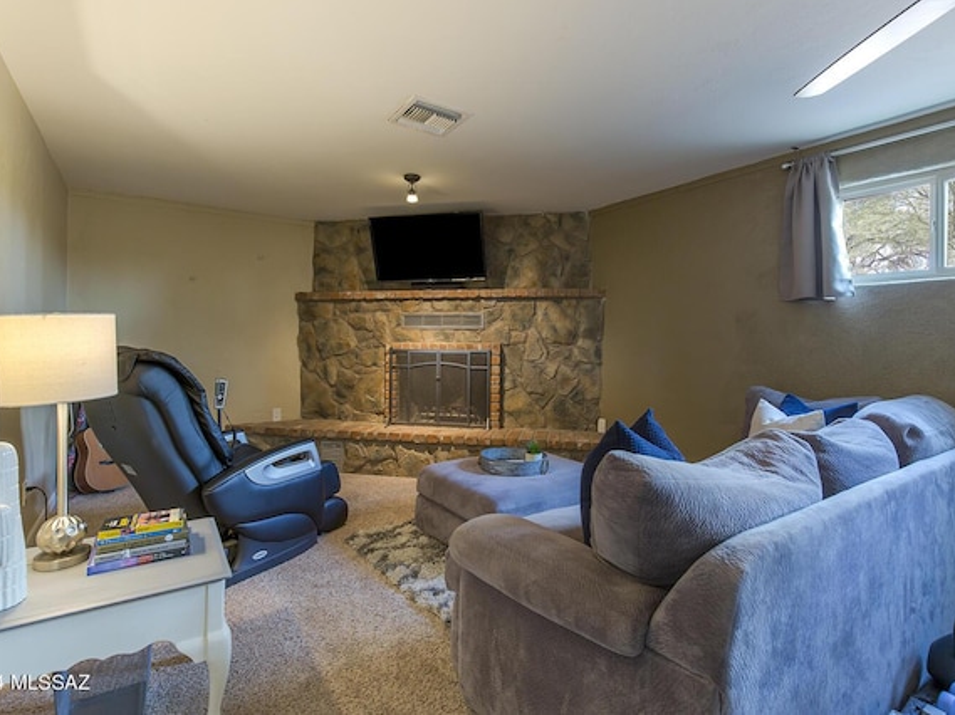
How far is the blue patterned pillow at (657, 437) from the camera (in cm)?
150.0
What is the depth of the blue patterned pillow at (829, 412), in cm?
256.1
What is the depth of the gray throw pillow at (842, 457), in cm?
157.9
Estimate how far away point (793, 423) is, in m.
2.344
